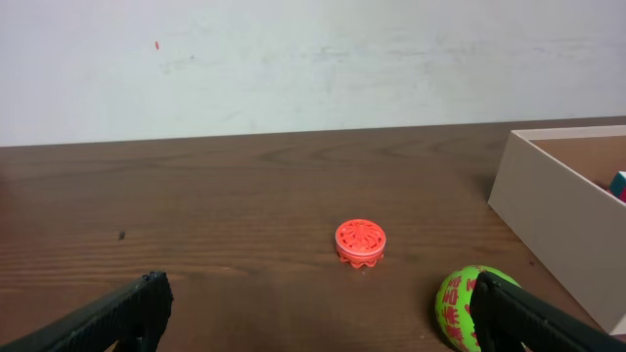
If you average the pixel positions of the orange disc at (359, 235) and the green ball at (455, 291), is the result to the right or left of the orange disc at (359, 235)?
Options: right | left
right
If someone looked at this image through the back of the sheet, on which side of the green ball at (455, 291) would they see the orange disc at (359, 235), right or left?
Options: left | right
right
